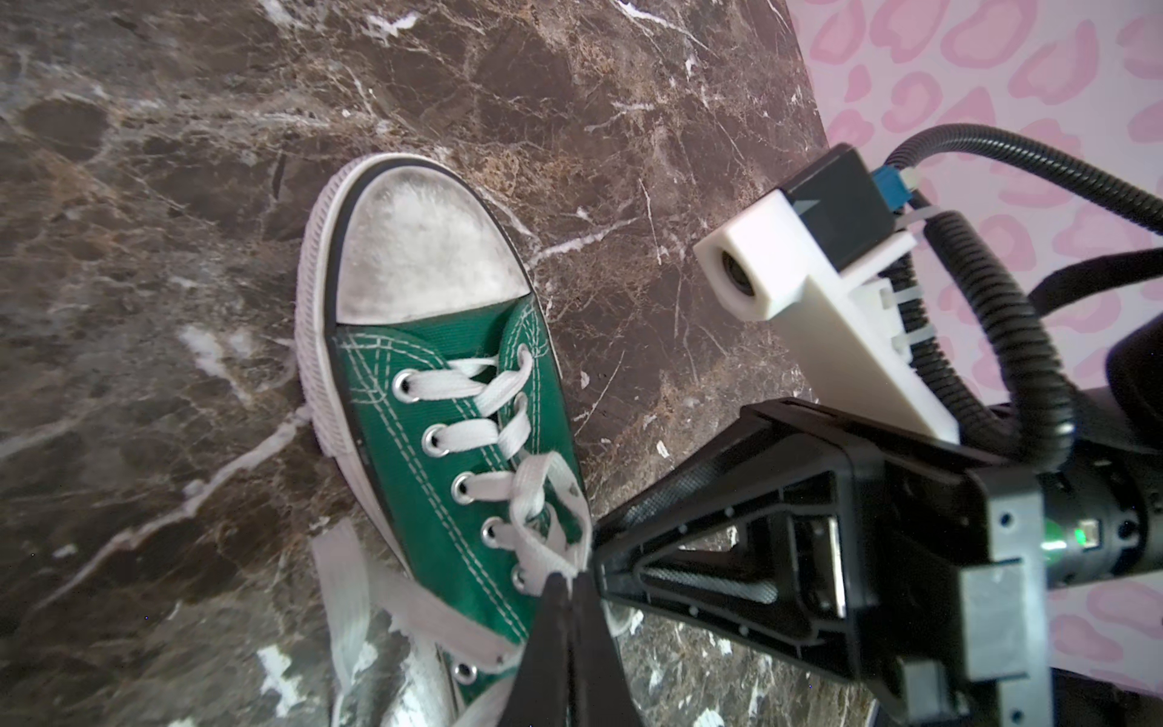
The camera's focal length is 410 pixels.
Grasp planning: width of the scuffed white toe cap? Tell me briefly. Answer: Probably around 0.053 metres.
Estimate depth: the sneaker. Tell me briefly. Answer: The camera is 0.127 metres from the sneaker.
How far does the scuffed white toe cap lie from the point of view of this shot? Tell me briefly. Answer: The depth is 0.131 metres.
